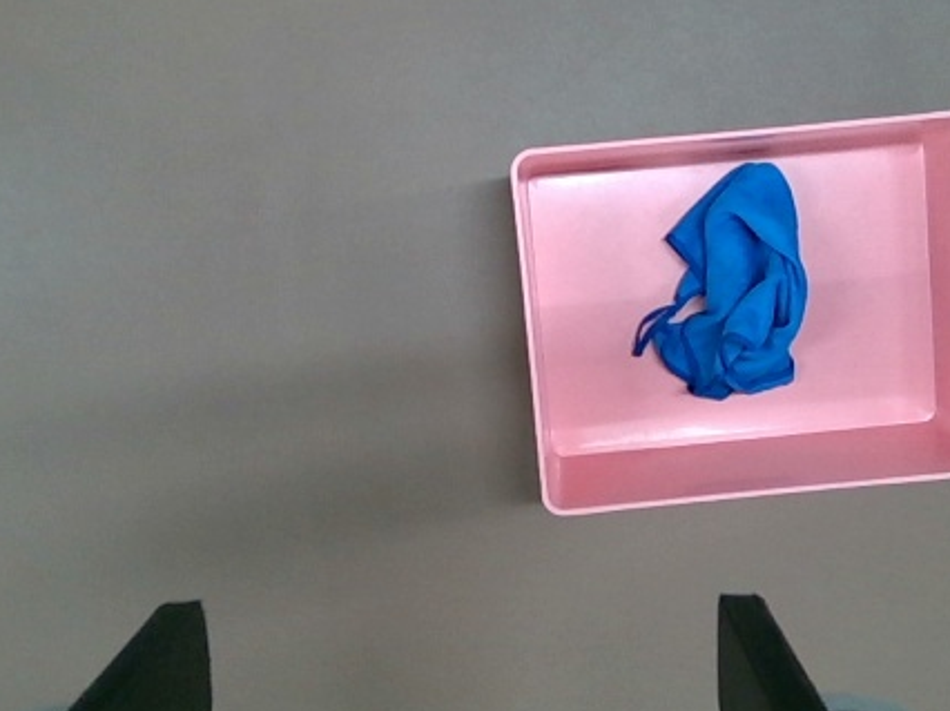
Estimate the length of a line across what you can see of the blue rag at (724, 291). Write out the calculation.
Physical size ≈ 17.4 cm
Edges: (707, 398), (746, 163)
Apparent size = √((746 − 707)² + (398 − 163)²) = 238 px
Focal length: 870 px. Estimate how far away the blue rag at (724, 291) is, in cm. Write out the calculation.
Distance = focal length × physical size ÷ apparent size = 870 × 17.4 ÷ 238 = 63.6 cm
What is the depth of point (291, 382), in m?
0.660
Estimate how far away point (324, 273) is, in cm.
65.0
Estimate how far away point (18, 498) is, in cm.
67.1
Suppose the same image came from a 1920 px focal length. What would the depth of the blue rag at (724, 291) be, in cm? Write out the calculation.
Distance = focal length × physical size ÷ apparent size = 1920 × 17.4 ÷ 238 = 140.4 cm
